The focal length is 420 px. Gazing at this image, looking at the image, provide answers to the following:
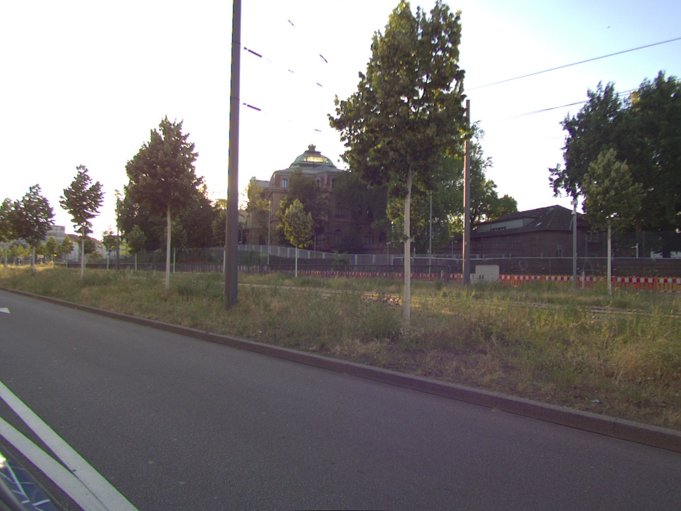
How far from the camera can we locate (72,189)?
2090cm

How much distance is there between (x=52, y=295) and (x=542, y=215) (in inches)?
2475

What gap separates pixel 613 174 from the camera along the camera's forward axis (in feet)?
55.7

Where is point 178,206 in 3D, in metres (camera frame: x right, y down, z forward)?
(-5.40, -1.58, 14.20)

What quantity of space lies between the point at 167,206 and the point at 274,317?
7.20 m

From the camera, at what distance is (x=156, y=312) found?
11.2 metres

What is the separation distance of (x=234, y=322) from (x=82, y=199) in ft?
53.2

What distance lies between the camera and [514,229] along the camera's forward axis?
64.2 meters

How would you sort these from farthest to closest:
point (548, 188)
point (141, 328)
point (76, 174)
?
point (548, 188), point (76, 174), point (141, 328)

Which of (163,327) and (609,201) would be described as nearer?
(163,327)

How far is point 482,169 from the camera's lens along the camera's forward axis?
77811 mm

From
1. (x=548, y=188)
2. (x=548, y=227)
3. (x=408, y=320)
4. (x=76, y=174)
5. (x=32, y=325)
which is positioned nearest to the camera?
(x=408, y=320)

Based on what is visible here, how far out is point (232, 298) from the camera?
457 inches

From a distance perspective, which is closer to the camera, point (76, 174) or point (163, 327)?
point (163, 327)

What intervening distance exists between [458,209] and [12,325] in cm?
5015

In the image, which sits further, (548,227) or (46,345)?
(548,227)

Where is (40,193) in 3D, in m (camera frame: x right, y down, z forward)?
(-20.07, -3.99, 28.53)

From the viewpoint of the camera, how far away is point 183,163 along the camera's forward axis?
1415cm

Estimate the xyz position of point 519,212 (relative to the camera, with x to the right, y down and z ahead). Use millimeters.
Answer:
(32807, -7654, 77696)

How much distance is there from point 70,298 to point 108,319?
20.2 feet

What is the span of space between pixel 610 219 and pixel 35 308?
21659 mm

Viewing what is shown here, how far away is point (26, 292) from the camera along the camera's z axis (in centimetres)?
1935

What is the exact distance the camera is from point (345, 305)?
11.6m
